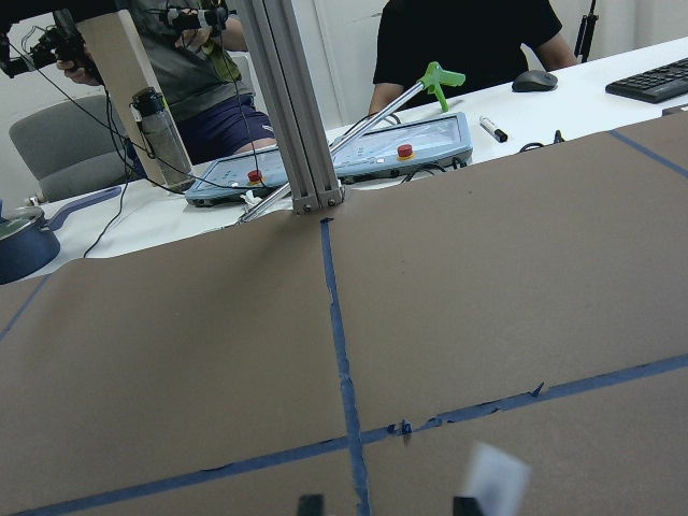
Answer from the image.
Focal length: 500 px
The distance from the camera to the point at [213, 133] is 56.9 inches.
Looking through the camera, the point at [32, 404] is about 18.2 inches away.
Measured from the camera, the point at [500, 195] sits behind the point at [473, 334] by 7.4 inches.
